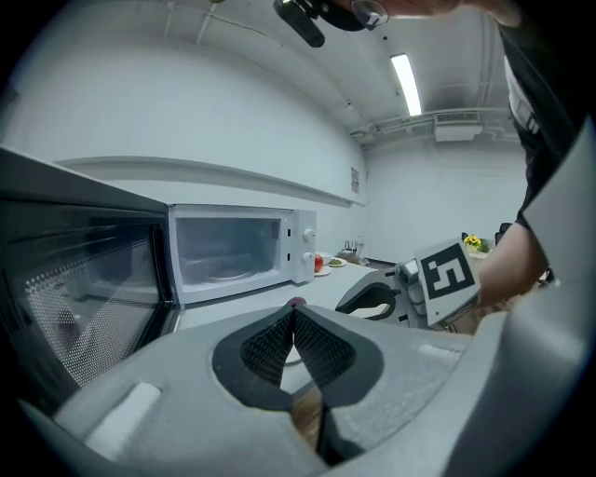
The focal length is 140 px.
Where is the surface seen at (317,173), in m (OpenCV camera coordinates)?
(0.315, -0.971, 2.035)

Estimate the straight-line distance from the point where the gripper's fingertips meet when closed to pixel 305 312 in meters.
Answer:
0.023

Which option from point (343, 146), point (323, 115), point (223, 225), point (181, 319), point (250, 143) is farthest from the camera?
point (343, 146)

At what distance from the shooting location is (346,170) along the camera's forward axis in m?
2.660

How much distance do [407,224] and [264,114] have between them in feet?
11.547

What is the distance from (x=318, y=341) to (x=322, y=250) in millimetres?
2472

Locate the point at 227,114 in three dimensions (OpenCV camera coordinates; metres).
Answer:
(-0.694, -1.245, 1.069)

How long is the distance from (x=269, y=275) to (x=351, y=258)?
266.1cm

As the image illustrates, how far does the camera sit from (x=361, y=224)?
135.61 inches

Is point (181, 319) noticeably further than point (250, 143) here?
No

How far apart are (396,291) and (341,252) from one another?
2.864 meters

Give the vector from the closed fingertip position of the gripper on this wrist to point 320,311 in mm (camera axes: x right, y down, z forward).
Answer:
(8, -3, -22)

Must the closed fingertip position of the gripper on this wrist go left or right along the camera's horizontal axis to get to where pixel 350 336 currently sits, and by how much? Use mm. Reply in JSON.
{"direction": "right", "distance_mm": 18}

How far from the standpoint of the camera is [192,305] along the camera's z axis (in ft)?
0.968

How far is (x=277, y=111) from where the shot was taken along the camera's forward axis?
1.440 m

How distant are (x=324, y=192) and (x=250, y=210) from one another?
2076 mm

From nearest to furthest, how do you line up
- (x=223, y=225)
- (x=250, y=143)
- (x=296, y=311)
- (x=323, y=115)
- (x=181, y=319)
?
(x=296, y=311)
(x=181, y=319)
(x=223, y=225)
(x=250, y=143)
(x=323, y=115)

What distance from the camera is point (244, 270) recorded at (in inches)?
17.41

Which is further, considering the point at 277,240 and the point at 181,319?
the point at 277,240

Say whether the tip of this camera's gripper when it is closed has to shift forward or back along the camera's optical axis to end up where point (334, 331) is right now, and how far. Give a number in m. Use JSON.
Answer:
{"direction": "back", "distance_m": 0.046}

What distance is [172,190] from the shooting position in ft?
3.174

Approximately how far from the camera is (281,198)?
1771 mm

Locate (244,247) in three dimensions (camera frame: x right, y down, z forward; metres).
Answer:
(-0.234, 0.046, 0.610)

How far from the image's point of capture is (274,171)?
1524 mm

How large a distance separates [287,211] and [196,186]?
1184 mm

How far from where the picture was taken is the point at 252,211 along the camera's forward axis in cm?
36.4

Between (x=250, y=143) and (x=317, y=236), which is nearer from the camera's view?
(x=250, y=143)
